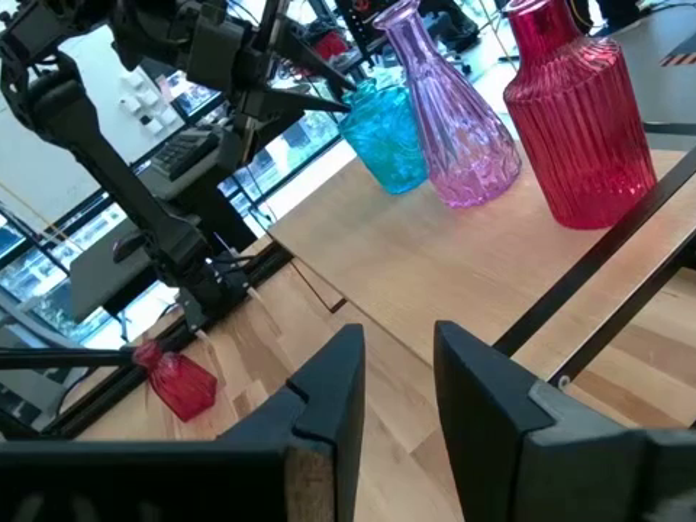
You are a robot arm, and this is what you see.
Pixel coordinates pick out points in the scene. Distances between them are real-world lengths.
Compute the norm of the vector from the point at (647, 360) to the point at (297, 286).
0.494 meters

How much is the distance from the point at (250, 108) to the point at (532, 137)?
0.247 meters

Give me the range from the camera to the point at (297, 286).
0.735 meters

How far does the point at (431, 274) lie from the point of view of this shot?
0.321 meters

